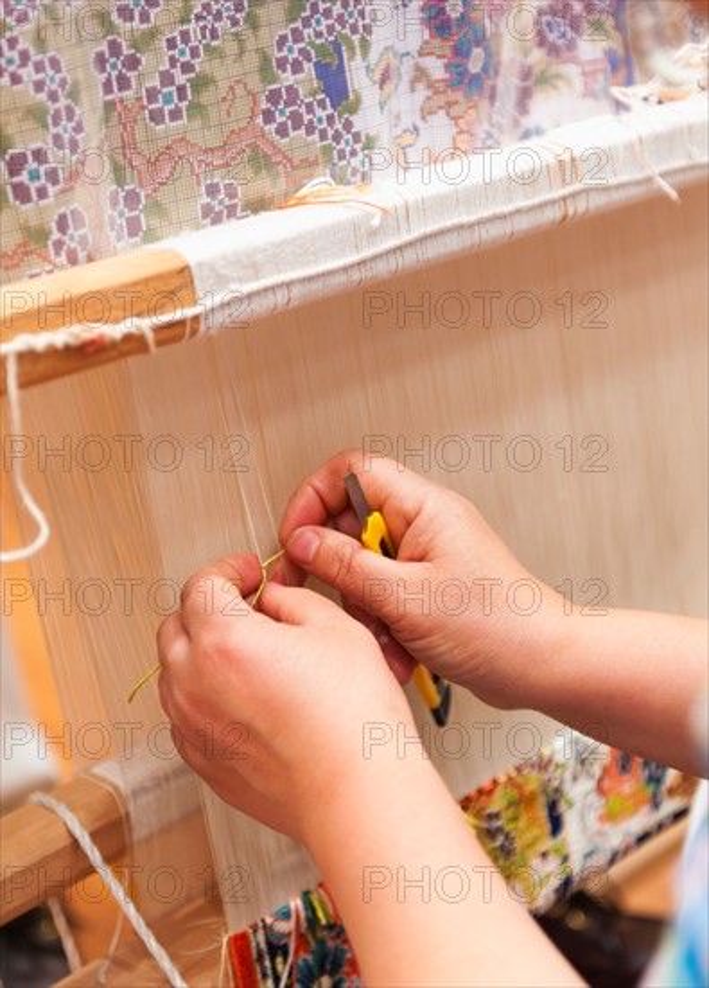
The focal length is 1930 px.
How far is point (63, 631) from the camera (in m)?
0.922
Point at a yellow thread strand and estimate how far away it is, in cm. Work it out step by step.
Position in the image: (253, 604)
Edges: (128, 697), (284, 554)
Size in the image = √((284 − 128)² + (697 − 554)²) = 212 px
Real size ≈ 10.0 cm
Depth = focal length × real size ÷ size in the image = 1930 × 10.0 ÷ 212 = 91.0 cm
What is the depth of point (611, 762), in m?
1.117
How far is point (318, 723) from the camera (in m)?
0.820
